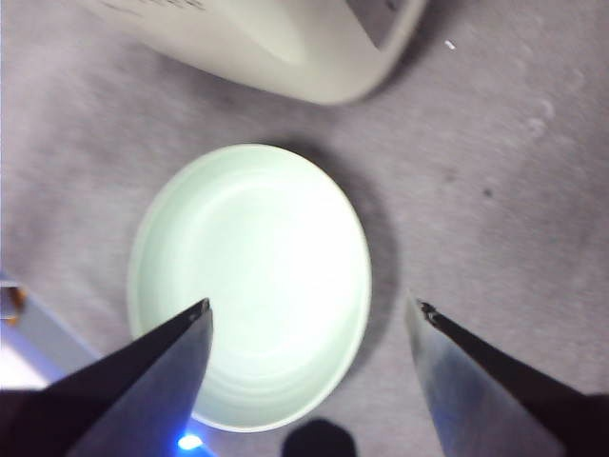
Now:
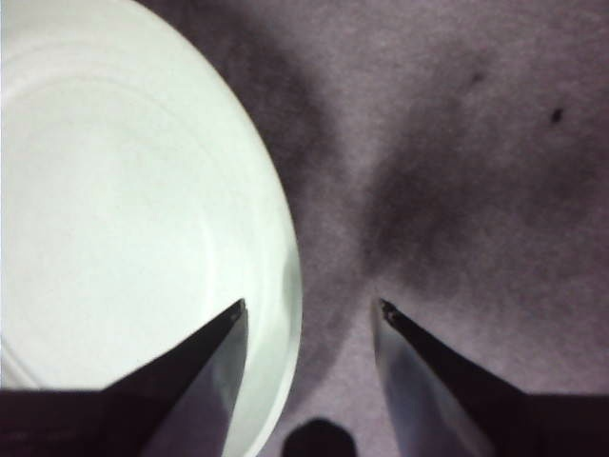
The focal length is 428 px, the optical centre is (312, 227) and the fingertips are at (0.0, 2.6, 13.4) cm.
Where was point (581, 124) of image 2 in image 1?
[500, 195]
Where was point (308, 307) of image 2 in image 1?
[373, 298]
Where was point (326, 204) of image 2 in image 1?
[380, 242]
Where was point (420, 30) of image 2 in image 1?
[422, 159]
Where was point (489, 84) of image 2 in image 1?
[455, 180]
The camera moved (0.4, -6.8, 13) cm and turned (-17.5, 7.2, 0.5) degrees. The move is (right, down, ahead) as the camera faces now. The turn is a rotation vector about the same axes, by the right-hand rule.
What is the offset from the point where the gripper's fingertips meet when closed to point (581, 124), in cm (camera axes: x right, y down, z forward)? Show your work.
In image 1: (500, 195)
Lens distortion: small
Corrected for the turn = (500, 195) rotated by (17.5, -7.2, -0.5) degrees = (449, 59)
Parallax in x = 449 - 581 = -132 px
Pixels from centre = 449 - 312 = 137 px
Depth = (focal length · move right - pixels from centre · move ahead) / parallax = (428 · 0.4 - 137 · 13) / (-132) = (171.2 - 1781) / (-132) = -1609.8 / (-132) = 12.2 cm
Right of the camera = (x - centre x) · depth / focal length = (581 - 312) · 12.2 / 428 = 7.7 cm
Down from the camera = (y - centre y) · depth / focal length = (124 - 227) · 12.2 / 428 = -2.9 cm
From the fingertips = (right, down, depth) - fingertips = (7.7, -2.9, 12.2) - (0.0, 2.6, 13.4) = (7.7, -5.5, -1.2) cm
Would the fingertips close on that exact spot? no
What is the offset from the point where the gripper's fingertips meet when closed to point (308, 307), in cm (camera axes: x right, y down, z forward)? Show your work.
In image 1: (373, 298)
Lens distortion: small
Corrected for the turn = (373, 298) rotated by (17.5, -7.2, -0.5) degrees = (318, 166)
Parallax in y = 166 - 307 = -141 px
Pixels from centre = 166 - 227 = -61 px
Depth = (focal length · move down - pixels from centre · move ahead) / parallax = (428 · (-6.8) - (-61) · 13) / (-141) = (-2910.4 - (-793)) / (-141) = -2117.4 / (-141) = 15.0 cm
Right of the camera = (x - centre x) · depth / focal length = (308 - 312) · 15.0 / 428 = -0.1 cm
Down from the camera = (y - centre y) · depth / focal length = (307 - 227) · 15.0 / 428 = 2.8 cm
From the fingertips = (right, down, depth) - fingertips = (-0.1, 2.8, 15.0) - (0.0, 2.6, 13.4) = (-0.1, 0.2, 1.6) cm
Would the fingertips close on that exact spot? maybe
